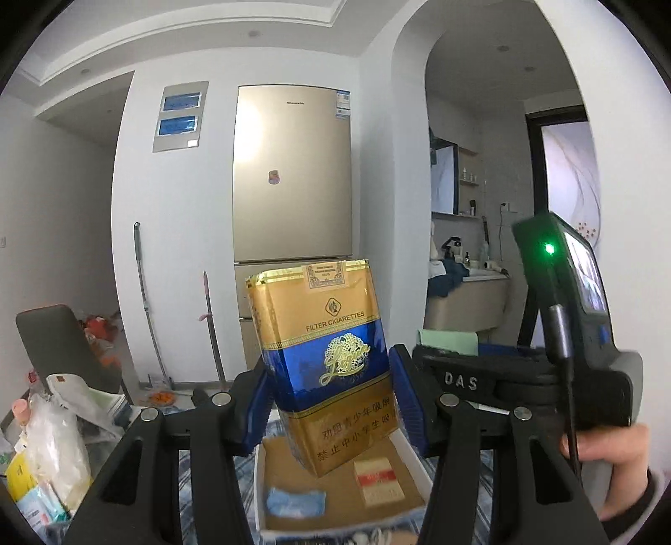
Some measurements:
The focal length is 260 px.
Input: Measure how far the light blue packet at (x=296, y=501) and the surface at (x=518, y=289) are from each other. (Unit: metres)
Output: That's roughly 2.128 m.
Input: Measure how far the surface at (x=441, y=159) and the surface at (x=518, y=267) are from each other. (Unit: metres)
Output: That's roughly 1.105 m.
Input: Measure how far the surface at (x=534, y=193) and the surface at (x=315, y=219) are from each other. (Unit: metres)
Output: That's roughly 1.722 m.
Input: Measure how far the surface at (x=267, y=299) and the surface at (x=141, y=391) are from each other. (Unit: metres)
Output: That's roughly 2.071 m.
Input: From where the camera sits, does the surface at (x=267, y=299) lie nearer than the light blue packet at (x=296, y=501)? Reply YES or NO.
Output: YES.
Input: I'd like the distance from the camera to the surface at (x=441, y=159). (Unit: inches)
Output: The surface at (x=441, y=159) sits about 73.5 in away.
